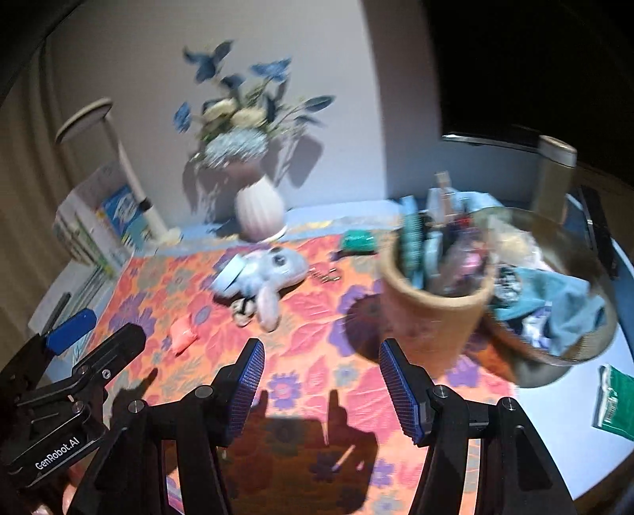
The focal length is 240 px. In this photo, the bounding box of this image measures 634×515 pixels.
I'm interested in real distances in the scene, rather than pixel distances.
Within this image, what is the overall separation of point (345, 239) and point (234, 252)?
0.225 meters

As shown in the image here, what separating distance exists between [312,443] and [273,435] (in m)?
0.041

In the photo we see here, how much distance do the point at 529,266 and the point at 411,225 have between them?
17.5 cm

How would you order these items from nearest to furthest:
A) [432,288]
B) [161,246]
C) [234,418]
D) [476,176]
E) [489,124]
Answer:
1. [234,418]
2. [432,288]
3. [489,124]
4. [476,176]
5. [161,246]

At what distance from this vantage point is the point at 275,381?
25.0 cm

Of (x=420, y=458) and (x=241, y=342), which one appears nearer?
(x=420, y=458)

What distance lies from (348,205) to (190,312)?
1.240 ft

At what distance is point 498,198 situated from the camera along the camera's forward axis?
43.9cm

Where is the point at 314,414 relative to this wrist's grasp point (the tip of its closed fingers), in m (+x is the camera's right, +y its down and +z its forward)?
(-0.007, 0.095, 0.086)

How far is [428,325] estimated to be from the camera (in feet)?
0.517

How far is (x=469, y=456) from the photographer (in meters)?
0.147

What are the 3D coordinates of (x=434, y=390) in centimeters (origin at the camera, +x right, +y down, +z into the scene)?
(4.1, 3.9, 7.4)

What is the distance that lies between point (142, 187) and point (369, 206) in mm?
629

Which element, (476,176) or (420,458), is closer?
(420,458)

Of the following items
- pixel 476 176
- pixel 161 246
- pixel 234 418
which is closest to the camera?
pixel 234 418

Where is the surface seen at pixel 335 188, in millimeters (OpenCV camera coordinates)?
(32, -202, 505)

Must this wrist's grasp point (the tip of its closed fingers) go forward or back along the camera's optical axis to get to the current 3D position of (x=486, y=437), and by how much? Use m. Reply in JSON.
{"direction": "back", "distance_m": 0.071}

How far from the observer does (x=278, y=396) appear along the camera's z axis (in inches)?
9.29

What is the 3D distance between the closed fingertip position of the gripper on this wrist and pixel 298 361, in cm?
14.7

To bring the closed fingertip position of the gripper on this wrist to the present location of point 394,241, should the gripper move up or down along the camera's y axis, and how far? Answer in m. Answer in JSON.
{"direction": "up", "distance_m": 0.069}

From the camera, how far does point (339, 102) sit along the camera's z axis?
1.202ft

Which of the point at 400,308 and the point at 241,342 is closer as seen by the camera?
the point at 400,308

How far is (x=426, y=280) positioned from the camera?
0.168 meters

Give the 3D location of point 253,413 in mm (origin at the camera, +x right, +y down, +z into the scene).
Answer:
(-70, 140, 225)

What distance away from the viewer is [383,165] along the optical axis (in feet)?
1.470

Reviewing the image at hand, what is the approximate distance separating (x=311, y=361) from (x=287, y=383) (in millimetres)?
36

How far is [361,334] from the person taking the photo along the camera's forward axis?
27.2cm
